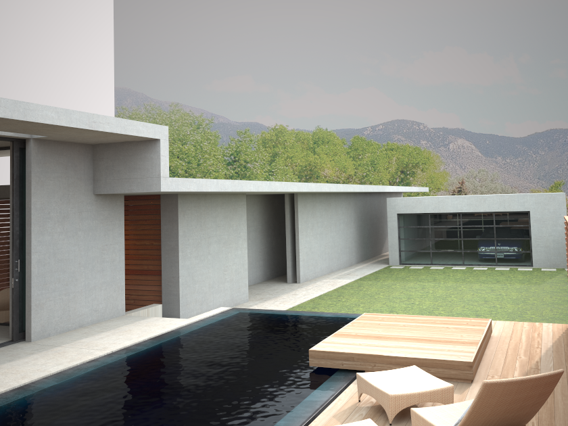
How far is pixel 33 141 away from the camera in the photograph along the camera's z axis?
979 cm

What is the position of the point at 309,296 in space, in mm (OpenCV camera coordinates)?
(724, 2353, 17231)

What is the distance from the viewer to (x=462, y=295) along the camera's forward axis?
1676 centimetres

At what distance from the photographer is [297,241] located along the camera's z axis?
20.1 metres

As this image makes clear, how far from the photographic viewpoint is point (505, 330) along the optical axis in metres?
9.50

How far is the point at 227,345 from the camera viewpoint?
921cm

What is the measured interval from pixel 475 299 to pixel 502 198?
837 centimetres

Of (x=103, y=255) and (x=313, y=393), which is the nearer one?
(x=313, y=393)

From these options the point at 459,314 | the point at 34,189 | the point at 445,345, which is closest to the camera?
the point at 445,345

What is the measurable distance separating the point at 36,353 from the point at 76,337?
98 cm

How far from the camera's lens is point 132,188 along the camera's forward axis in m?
10.7

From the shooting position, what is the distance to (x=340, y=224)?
944 inches

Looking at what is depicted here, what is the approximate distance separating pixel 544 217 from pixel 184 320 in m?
16.3

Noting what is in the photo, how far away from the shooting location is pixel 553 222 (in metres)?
22.3

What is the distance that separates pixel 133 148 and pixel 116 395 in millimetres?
4940

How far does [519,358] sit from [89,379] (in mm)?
5462

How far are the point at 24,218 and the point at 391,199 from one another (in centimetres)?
1722

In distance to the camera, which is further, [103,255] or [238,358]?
[103,255]

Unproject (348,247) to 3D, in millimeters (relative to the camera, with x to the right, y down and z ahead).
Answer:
(2671, 1424, 24863)

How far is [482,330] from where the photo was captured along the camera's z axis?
843 cm

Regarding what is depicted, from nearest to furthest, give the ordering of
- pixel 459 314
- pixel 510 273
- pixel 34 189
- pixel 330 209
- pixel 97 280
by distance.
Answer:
pixel 34 189 → pixel 97 280 → pixel 459 314 → pixel 510 273 → pixel 330 209

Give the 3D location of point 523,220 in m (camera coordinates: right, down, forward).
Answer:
(9.19, 0.30, 22.86)

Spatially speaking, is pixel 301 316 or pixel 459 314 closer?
pixel 301 316
